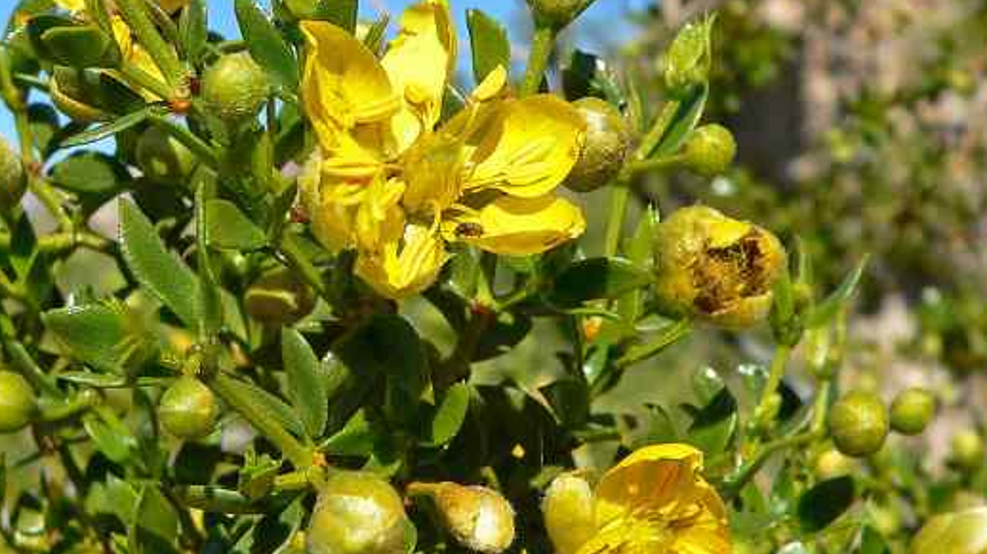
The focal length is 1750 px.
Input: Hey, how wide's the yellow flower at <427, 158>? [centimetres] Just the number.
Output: 2.1
